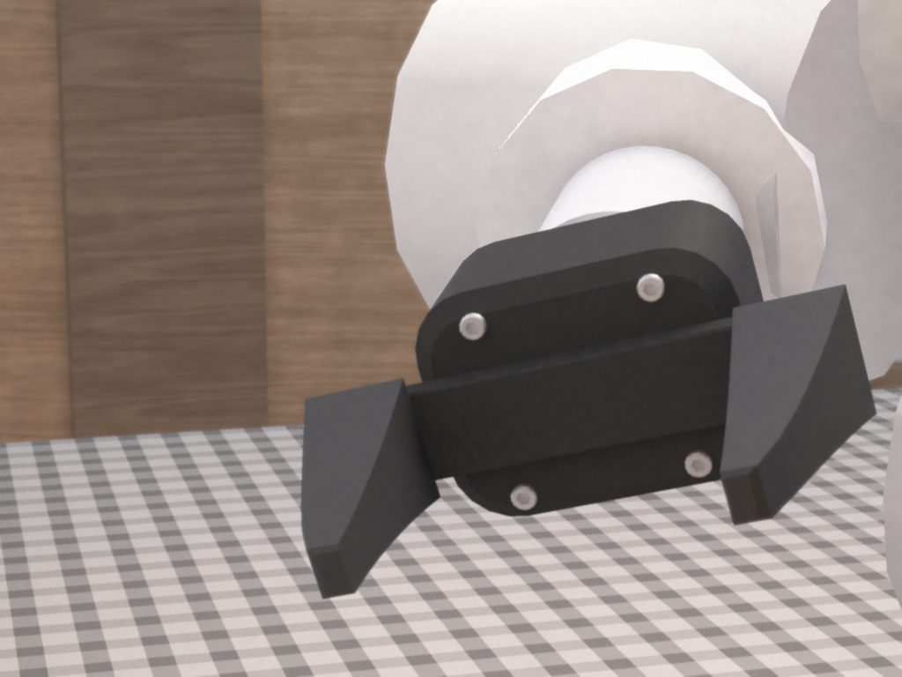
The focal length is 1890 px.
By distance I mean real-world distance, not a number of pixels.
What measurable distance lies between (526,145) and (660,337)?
0.114 m

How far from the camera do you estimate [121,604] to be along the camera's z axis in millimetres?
933

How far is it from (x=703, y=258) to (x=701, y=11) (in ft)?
0.447

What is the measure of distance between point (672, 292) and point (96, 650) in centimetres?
58.6

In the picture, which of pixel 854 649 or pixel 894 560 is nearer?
pixel 894 560

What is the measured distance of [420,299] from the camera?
324.5 cm

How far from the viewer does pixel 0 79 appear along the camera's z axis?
3175 millimetres

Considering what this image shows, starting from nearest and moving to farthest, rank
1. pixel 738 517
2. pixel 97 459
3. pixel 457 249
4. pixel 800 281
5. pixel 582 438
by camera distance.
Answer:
pixel 738 517 → pixel 582 438 → pixel 800 281 → pixel 457 249 → pixel 97 459

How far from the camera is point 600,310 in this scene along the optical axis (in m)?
0.345

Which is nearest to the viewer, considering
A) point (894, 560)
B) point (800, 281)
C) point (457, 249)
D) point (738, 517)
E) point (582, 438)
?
point (738, 517)

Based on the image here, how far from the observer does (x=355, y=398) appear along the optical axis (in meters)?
0.350

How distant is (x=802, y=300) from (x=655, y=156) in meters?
0.105

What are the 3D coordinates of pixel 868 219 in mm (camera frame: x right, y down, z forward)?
(105, -30, 475)

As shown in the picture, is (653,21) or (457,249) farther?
(457,249)

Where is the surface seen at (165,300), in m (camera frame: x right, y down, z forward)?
(-0.481, -0.064, 3.188)

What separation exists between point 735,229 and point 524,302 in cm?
4.9

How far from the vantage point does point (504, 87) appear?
481 mm

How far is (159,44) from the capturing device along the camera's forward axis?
310.8 centimetres

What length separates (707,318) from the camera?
1.120 feet

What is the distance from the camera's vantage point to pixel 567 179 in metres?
0.444

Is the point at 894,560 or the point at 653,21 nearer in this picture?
the point at 653,21

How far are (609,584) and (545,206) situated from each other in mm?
544

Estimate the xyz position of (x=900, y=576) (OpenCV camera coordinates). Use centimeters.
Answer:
(13.0, 6.9, 54.7)
